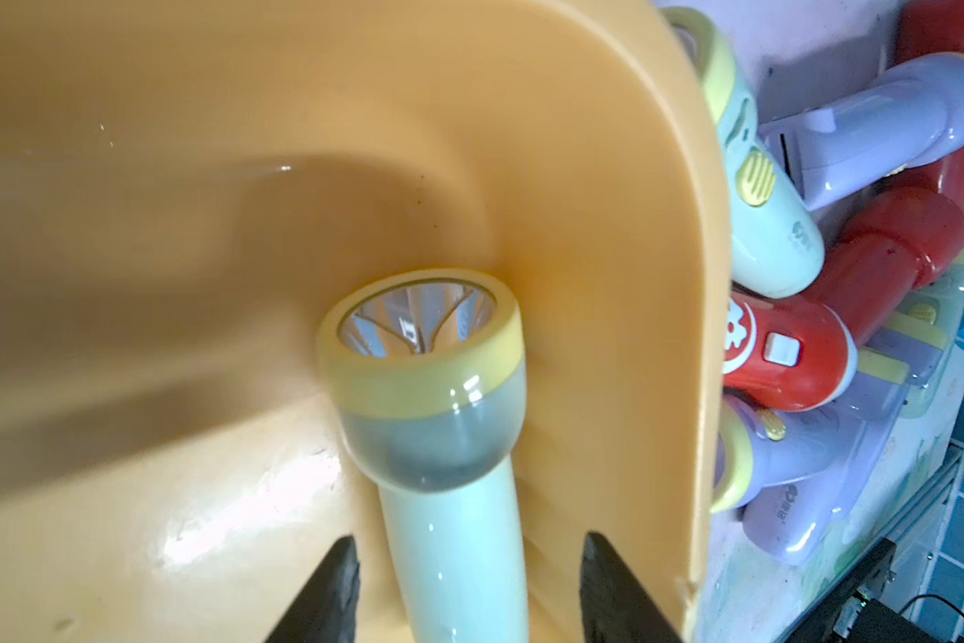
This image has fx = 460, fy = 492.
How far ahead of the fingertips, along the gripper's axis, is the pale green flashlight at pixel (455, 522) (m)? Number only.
0.011
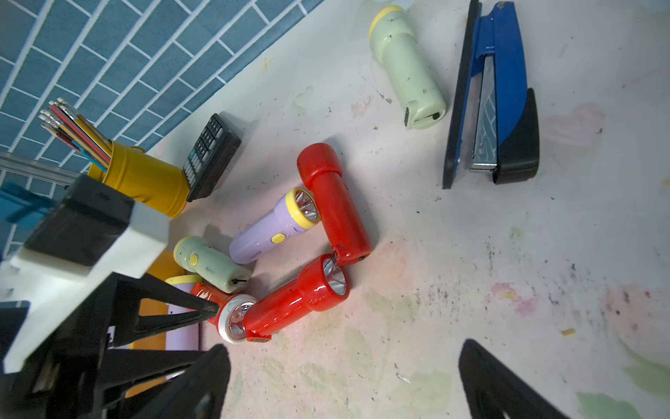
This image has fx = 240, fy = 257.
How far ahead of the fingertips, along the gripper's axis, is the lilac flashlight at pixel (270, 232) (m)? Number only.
0.170
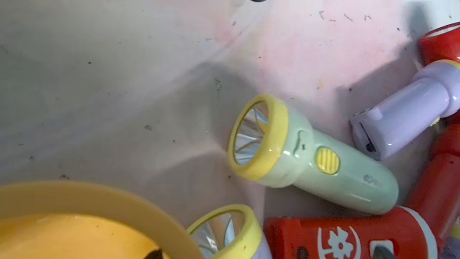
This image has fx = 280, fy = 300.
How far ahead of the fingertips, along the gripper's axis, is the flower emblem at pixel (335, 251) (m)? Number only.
0.048
